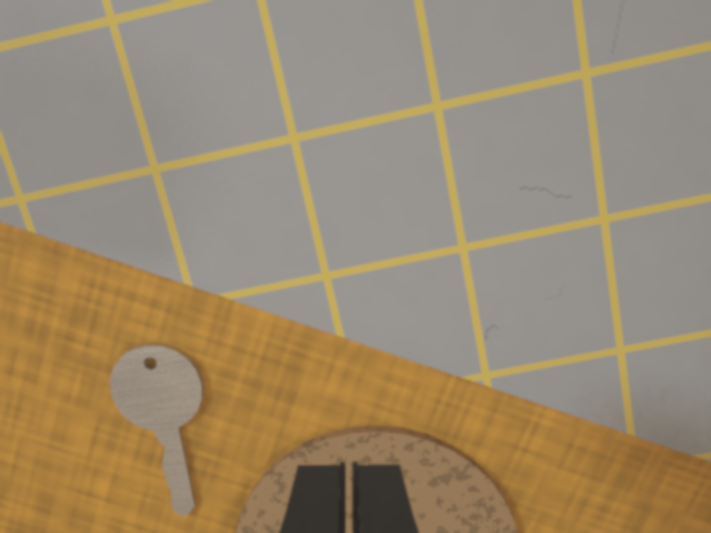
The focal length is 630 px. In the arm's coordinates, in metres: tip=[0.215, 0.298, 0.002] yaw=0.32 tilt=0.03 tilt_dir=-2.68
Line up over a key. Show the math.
Key: pixel (161, 407)
Where the gripper would land: (359, 306)
Offset right in the picture ≈ -0.060 m
Offset up in the picture ≈ -0.031 m
Picture right, in the arm's axes = (cos(yaw), sin(yaw)) = (cos(0.32), sin(0.32)) = (0.949, 0.315)
Picture up, in the arm's axes = (-sin(yaw), cos(yaw)) = (-0.315, 0.949)
Move = offset right × picture right + offset up × picture up = -0.060 × (0.949, 0.315) + (-0.031) × (-0.315, 0.949) = (-0.047, -0.048) m
Target = tip + move = (0.215, 0.298) + (-0.047, -0.048) = (0.168, 0.250) m
Distance to move = √((-0.047)² + (-0.048)²) = 0.067 m
Already lined up (within 0.02 m)? 0.067 ≥ 0.02, so no
